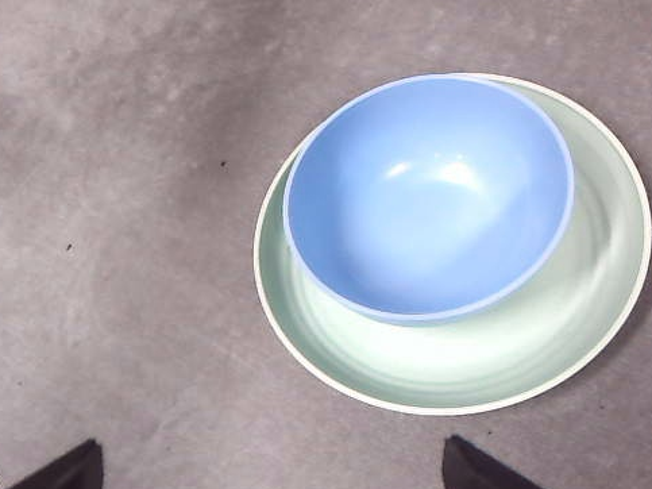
If the image centre were the origin and the x-axis pointed left, would the blue bowl at column 428, row 199's x value be positive or negative?
=> Negative.
If the camera wanted to lean toward the blue bowl at column 428, row 199, which way would it lean, right or left?
=> Right.
